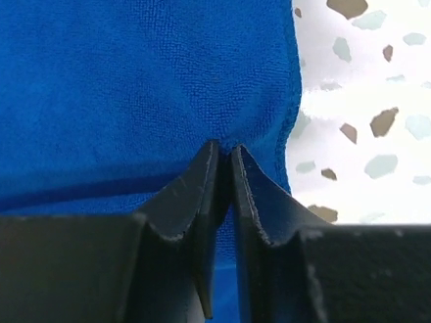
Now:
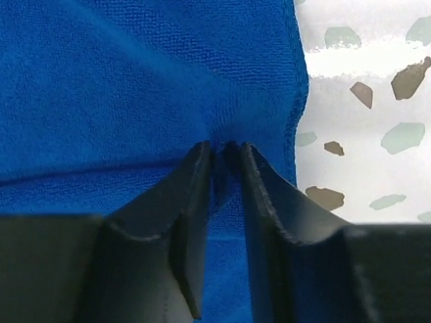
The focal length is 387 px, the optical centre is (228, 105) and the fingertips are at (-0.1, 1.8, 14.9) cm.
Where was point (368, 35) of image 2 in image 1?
[352, 90]
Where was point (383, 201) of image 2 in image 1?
[368, 217]
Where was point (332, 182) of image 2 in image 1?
[328, 202]
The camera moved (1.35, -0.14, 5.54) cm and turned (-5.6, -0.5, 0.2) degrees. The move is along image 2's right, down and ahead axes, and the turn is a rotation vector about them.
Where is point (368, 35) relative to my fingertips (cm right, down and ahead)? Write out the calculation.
In image 1: (352, 90)
Lens distortion: small
With the camera's turn undone = (352, 90) rotated by (5.6, 0.5, -0.2) degrees = (357, 51)
Parallax in y = 51 - 35 = 16 px
Pixels from centre = 51 - 105 = -54 px
Depth = (focal length * move down - pixels from centre * move ahead) / parallax = (387 * (-0.14) - (-54) * 5.54) / 16 = (-54.18 - (-299.16)) / 16 = 244.98 / 16 = 15.3 cm
Right of the camera = (x - centre x) * depth / focal length = (368 - 228) * 15.3 / 387 = 5.5 cm
Down from the camera = (y - centre y) * depth / focal length = (35 - 105) * 15.3 / 387 = -2.8 cm
From the fingertips = (right, down, depth) - fingertips = (5.5, -2.8, 15.3) - (-0.1, 1.8, 14.9) = (5.6, -4.6, 0.4) cm
Between the fingers? no
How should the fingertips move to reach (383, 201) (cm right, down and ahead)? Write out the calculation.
In image 1: (368, 217)
Lens distortion: small
With the camera's turn undone = (368, 217) rotated by (5.6, 0.5, -0.2) degrees = (369, 177)
Parallax in y = 177 - 201 = -24 px
Pixels from centre = 177 - 105 = 72 px
Depth = (focal length * move down - pixels from centre * move ahead) / parallax = (387 * (-0.14) - 72 * 5.54) / (-24) = (-54.18 - 398.88) / (-24) = -453.06 / (-24) = 18.9 cm
Right of the camera = (x - centre x) * depth / focal length = (383 - 228) * 18.9 / 387 = 7.6 cm
Down from the camera = (y - centre y) * depth / focal length = (201 - 105) * 18.9 / 387 = 4.7 cm
From the fingertips = (right, down, depth) - fingertips = (7.6, 4.7, 18.9) - (-0.1, 1.8, 14.9) = (7.7, 2.9, 4.0) cm
Between the fingers? no
